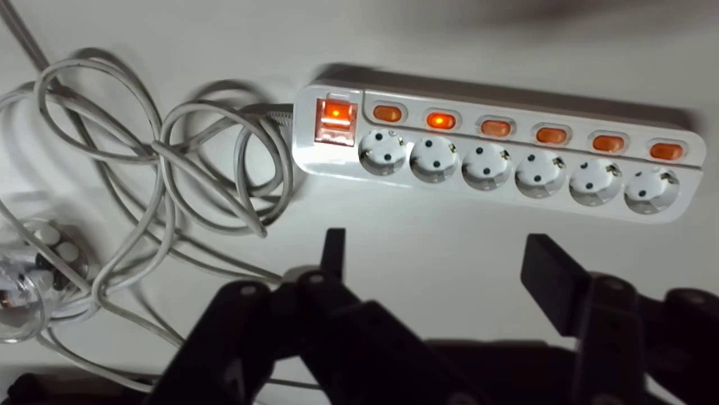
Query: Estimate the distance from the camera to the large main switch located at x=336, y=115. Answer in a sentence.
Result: The camera is separated from the large main switch located at x=336, y=115 by 32.7 cm.
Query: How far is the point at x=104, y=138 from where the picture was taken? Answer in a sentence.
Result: The point at x=104, y=138 has a depth from the camera of 40.3 cm.
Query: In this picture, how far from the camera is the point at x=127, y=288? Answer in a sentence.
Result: In this image, the depth of the point at x=127, y=288 is roughly 47.3 cm.
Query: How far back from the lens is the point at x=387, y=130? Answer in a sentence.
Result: The point at x=387, y=130 has a depth from the camera of 32.7 cm.
